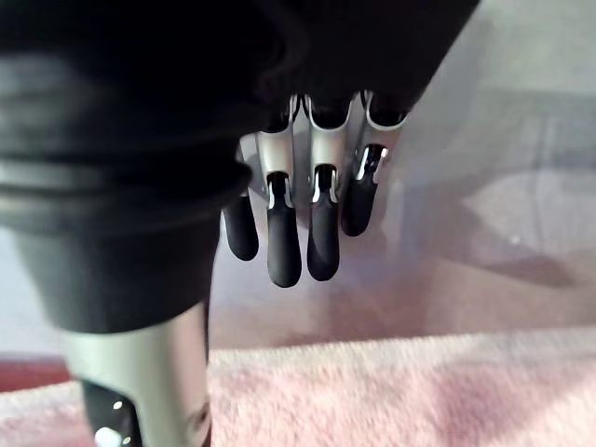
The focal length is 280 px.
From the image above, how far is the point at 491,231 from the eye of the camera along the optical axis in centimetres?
13.4

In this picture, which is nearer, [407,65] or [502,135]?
[407,65]

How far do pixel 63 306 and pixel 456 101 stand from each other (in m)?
0.14

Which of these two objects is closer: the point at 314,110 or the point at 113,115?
the point at 113,115

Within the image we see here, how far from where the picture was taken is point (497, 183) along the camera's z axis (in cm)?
12.5

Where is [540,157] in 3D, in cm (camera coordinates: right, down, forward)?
(10.8, -3.3, 12.1)

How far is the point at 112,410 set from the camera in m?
0.06

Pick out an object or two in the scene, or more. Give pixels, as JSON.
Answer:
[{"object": "towel", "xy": [419, 390]}]

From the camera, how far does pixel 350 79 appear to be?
6.6 centimetres

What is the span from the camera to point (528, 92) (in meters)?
0.11

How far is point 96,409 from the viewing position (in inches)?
2.42

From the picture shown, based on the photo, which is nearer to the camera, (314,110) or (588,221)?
(314,110)

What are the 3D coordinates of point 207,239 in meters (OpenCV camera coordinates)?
(-0.018, 0.001, 0.061)

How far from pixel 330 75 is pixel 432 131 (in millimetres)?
75

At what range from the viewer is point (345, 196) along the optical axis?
0.416 ft

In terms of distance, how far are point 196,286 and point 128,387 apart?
0.03 m

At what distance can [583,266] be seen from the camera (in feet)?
0.45

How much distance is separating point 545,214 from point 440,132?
6.7 cm
